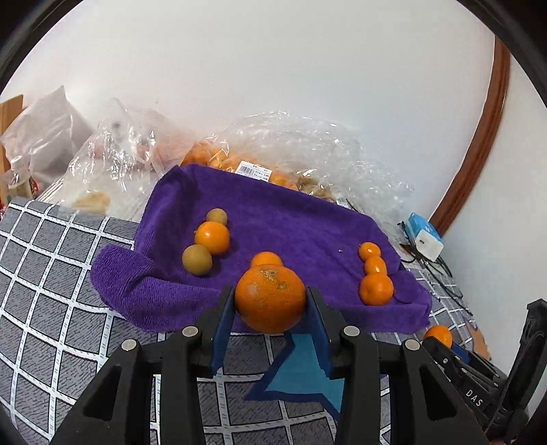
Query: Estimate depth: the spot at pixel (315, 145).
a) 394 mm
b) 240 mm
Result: a) 394 mm
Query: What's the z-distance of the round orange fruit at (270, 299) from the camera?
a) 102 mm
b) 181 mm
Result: a) 102 mm
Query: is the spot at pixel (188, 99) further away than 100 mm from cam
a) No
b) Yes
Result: b) Yes
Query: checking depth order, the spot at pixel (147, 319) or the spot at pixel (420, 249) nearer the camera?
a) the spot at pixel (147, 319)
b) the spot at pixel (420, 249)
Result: a) the spot at pixel (147, 319)
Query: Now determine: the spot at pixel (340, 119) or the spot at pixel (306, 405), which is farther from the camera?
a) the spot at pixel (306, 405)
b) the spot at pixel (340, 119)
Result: b) the spot at pixel (340, 119)
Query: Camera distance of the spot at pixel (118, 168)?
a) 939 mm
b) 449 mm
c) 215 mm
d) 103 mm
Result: c) 215 mm
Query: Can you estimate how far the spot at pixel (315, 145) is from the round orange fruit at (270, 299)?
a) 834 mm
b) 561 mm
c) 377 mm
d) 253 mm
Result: c) 377 mm
